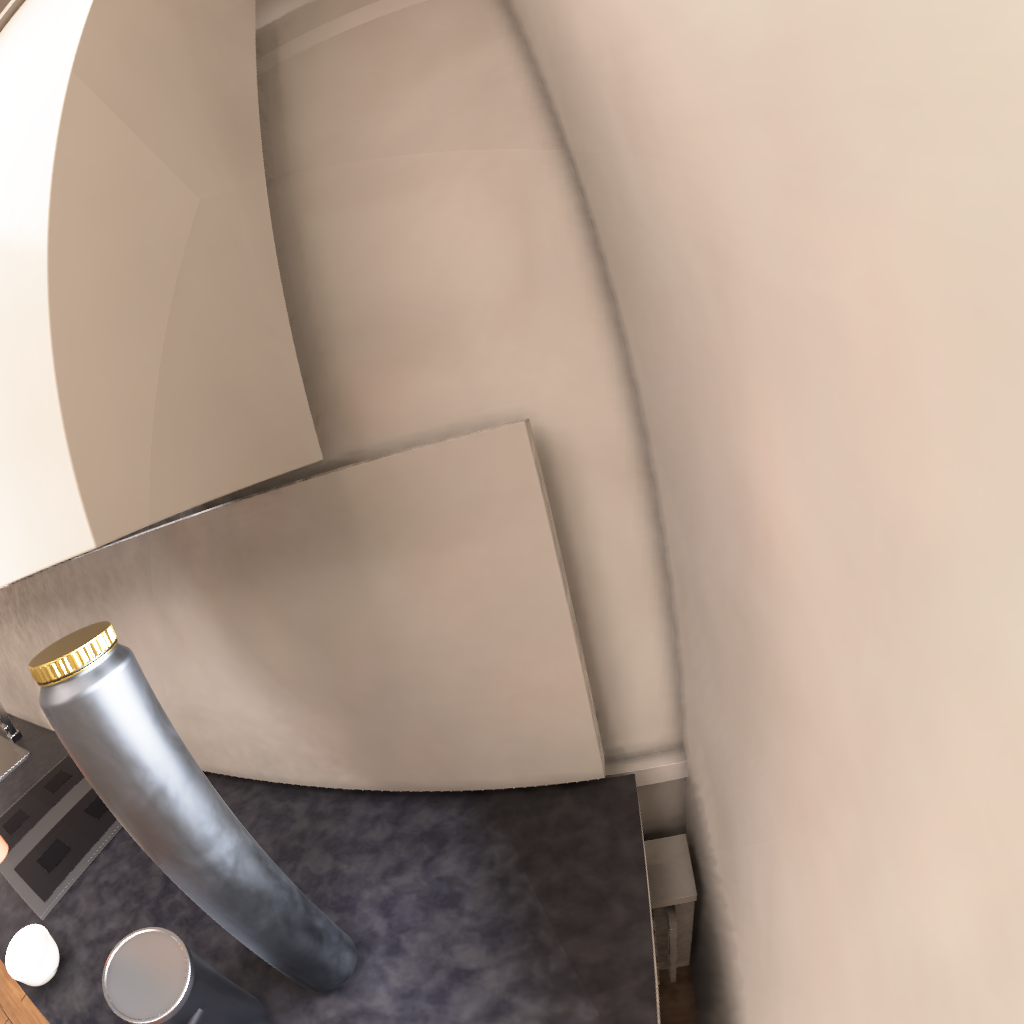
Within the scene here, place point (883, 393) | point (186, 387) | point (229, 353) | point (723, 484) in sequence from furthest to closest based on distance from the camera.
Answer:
point (229, 353), point (186, 387), point (723, 484), point (883, 393)

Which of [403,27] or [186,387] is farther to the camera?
[403,27]

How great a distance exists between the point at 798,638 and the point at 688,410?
0.21 meters

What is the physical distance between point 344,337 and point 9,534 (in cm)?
52.8

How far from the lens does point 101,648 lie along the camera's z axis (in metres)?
0.27

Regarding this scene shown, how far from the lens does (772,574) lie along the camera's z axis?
0.759 ft

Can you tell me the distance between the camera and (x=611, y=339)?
597 millimetres

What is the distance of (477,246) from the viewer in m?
0.58

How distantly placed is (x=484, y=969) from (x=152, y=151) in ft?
3.24

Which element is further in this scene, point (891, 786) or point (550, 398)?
point (550, 398)

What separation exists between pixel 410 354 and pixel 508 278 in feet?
0.58

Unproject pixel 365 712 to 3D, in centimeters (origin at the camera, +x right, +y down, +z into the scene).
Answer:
(-24.4, 33.4, 69.4)

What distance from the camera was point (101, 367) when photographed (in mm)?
229

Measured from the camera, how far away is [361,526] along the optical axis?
23.74 inches

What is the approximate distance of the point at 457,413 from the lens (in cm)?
64.8

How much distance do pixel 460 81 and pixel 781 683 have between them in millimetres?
862

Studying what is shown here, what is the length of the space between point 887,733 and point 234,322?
57.8 centimetres

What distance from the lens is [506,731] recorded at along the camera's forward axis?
0.67 m

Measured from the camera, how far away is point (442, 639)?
2.084 feet

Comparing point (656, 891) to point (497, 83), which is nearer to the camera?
point (497, 83)

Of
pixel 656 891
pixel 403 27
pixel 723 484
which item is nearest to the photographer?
pixel 723 484

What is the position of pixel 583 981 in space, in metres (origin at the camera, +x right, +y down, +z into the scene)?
(0.085, 0.560, 0.341)

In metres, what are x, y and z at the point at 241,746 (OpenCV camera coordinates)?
(-0.576, 0.499, 0.778)
